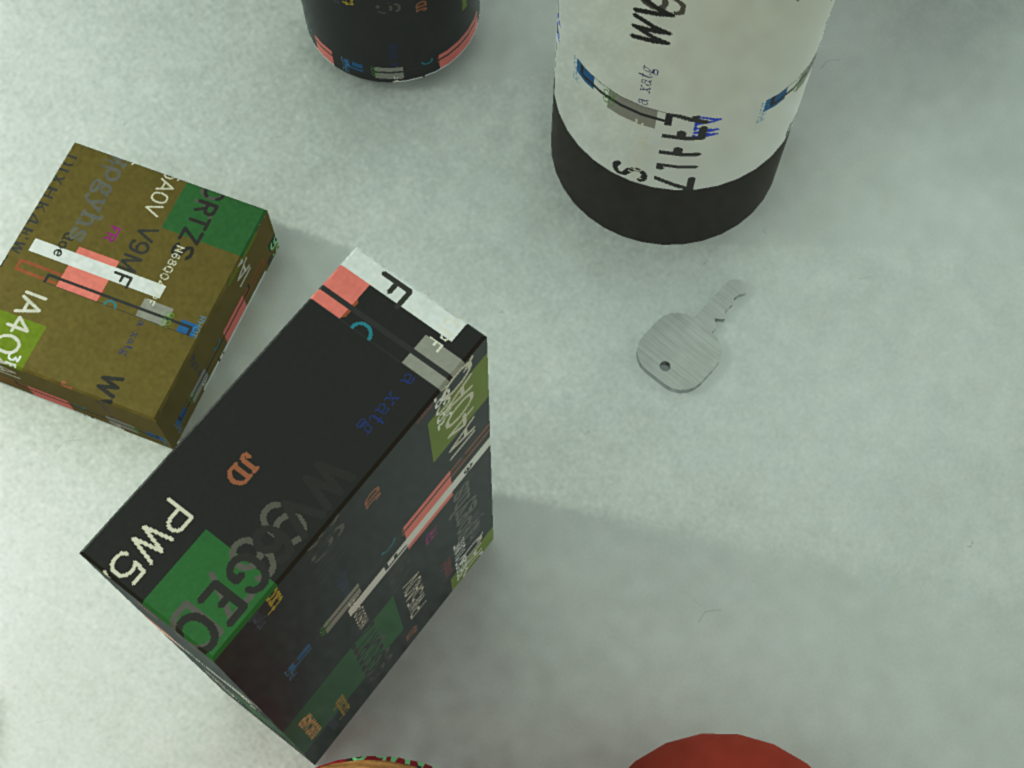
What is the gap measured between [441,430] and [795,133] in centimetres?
26.2

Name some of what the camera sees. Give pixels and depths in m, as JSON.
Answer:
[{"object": "box", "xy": [318, 505], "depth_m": 0.301}]

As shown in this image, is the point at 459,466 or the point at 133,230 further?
the point at 133,230

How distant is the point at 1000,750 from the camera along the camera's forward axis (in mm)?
444

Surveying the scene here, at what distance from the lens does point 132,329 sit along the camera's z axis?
0.47m

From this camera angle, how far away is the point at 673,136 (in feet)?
1.47

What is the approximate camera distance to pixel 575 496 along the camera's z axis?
0.48 metres

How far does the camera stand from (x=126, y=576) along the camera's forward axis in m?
0.29

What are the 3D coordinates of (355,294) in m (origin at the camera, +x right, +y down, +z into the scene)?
(-0.037, -0.021, 0.321)

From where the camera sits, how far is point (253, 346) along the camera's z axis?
0.50 metres

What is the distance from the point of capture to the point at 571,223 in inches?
20.42

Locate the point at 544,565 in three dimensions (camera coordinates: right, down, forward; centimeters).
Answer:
(1.1, 6.2, 46.7)

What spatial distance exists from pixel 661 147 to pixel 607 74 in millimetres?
34

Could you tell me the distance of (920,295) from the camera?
1.664ft

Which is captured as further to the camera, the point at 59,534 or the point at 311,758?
the point at 59,534

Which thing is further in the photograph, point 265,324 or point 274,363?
point 265,324

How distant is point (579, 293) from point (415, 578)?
0.15m

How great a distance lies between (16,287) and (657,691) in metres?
0.26
